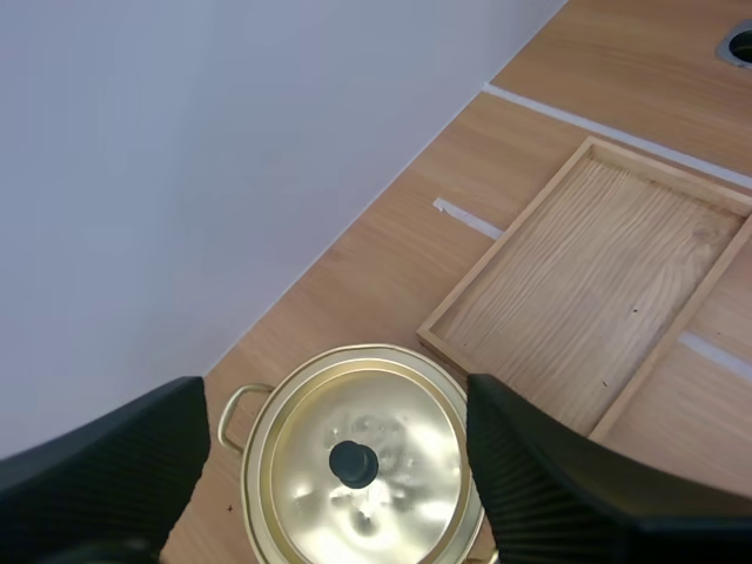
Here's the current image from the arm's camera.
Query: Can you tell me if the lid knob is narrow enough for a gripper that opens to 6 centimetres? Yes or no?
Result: Yes
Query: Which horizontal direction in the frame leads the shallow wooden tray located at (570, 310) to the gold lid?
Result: Left
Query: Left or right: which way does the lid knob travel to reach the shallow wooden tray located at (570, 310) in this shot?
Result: Right
